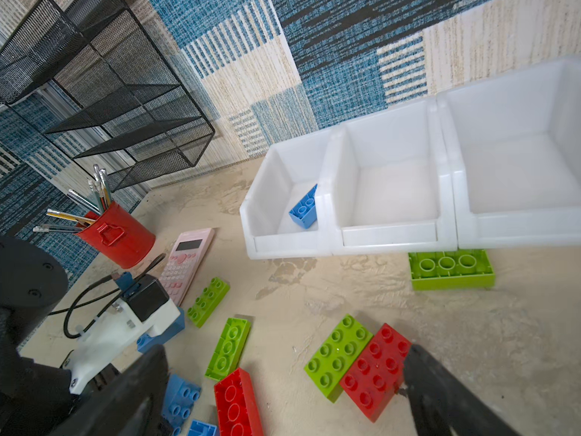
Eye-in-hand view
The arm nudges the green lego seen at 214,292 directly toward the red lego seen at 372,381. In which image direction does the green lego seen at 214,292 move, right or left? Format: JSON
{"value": "right"}
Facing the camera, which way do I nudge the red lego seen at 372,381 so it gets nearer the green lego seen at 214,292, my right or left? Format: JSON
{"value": "right"}
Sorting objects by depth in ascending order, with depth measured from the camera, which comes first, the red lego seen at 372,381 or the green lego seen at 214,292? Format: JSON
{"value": "the red lego"}
